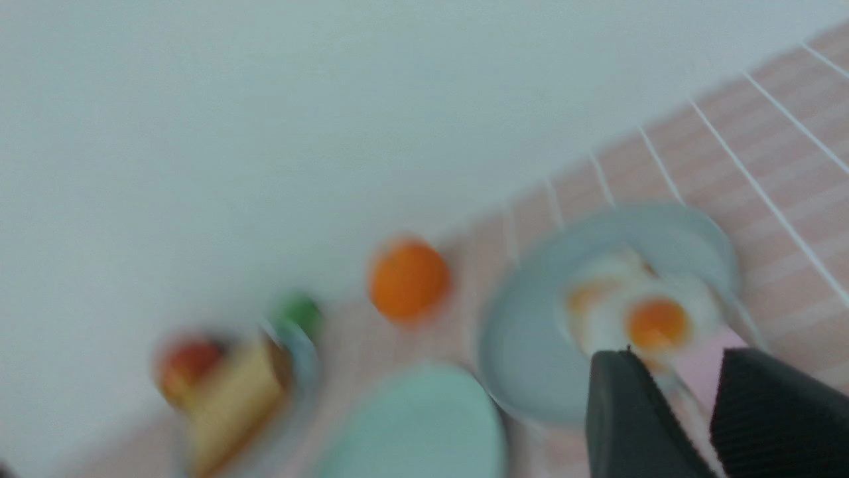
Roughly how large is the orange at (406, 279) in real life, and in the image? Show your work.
Real size ≈ 7.4 cm
Edge pixels: (378, 309), (435, 250)
Size in pixels = √((435 − 378)² + (309 − 250)²) = 82 px
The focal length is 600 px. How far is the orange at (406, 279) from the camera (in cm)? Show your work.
Distance = focal length × real size ÷ size in pixels = 600 × 7.4 ÷ 82 = 54.1 cm
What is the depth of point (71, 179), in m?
0.621
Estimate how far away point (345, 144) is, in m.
0.589
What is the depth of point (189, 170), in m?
0.613
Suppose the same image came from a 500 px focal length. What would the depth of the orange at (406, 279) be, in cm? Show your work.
Distance = focal length × real size ÷ size in pixels = 500 × 7.4 ÷ 82 = 45.1 cm
